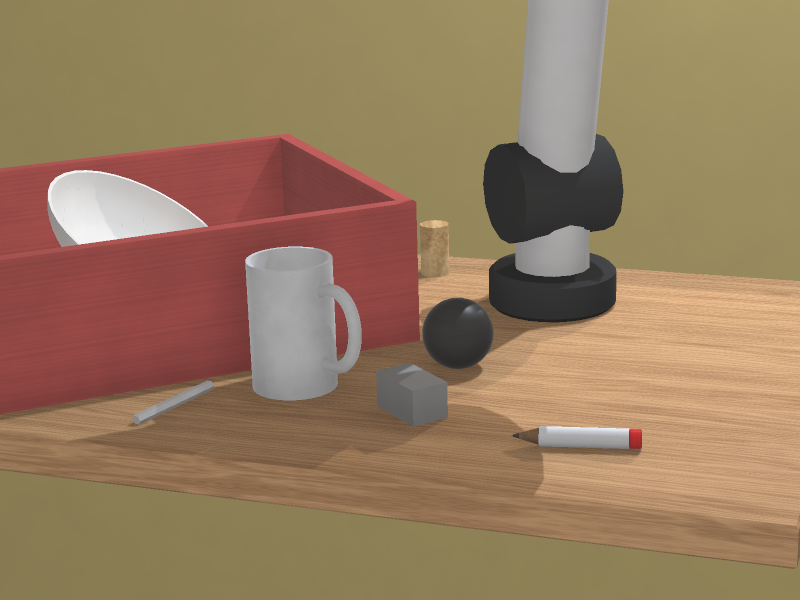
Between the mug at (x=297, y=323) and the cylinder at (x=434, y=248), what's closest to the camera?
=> Closer: the mug
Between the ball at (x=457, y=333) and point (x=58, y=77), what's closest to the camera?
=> Closer: the ball at (x=457, y=333)
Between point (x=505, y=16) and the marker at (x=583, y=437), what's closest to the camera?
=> Closer: the marker at (x=583, y=437)
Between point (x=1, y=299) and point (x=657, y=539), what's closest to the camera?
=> Closer: point (x=657, y=539)
